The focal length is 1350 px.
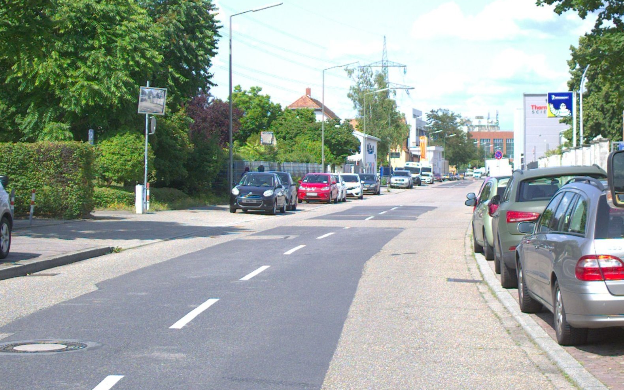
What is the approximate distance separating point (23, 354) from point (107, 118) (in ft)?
123

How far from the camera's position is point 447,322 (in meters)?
14.6

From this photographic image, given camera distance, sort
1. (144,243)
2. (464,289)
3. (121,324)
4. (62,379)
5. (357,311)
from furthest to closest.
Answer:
(144,243) > (464,289) > (357,311) > (121,324) > (62,379)

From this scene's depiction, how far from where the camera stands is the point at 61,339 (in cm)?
1227

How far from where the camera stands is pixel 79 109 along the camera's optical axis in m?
47.5

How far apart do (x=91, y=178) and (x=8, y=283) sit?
19670 mm

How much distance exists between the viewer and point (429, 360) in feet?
37.6

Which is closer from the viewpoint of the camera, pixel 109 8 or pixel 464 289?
pixel 464 289

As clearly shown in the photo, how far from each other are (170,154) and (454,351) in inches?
1702

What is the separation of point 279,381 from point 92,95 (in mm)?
38556

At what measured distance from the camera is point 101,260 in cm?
2420

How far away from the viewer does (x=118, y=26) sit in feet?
157

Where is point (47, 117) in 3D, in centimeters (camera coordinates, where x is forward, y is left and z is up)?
(4813, 943, 274)

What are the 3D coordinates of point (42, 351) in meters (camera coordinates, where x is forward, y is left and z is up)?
(11.49, 2.29, -1.32)

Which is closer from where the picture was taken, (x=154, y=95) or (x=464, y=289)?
(x=464, y=289)

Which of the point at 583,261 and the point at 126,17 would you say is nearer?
the point at 583,261

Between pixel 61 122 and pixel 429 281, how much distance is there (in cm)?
3042

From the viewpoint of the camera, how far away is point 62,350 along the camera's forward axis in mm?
11511

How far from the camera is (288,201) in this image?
4904 cm

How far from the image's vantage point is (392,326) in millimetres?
13910

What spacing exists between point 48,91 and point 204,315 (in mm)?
36054

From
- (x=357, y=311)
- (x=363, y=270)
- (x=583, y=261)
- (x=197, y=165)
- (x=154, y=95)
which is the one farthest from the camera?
(x=197, y=165)

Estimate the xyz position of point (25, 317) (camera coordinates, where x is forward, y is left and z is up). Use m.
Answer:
(14.37, 3.04, -1.29)
